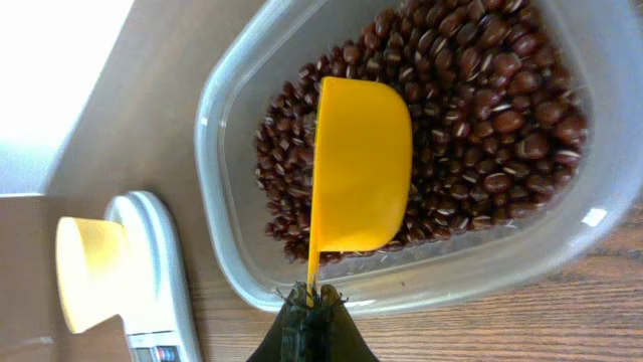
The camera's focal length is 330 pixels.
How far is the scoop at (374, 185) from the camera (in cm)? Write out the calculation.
Actual span ≈ 3.0 cm
Opposite edges: (313, 182), (408, 187)
Span in the image = √((408 - 313)² + (187 - 182)²) = 95 px
Depth = focal length · actual span / span in the image = 330 · 3.0 / 95 = 10.4 cm
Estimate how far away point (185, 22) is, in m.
0.339
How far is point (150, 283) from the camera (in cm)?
32.5
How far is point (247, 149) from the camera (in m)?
0.174
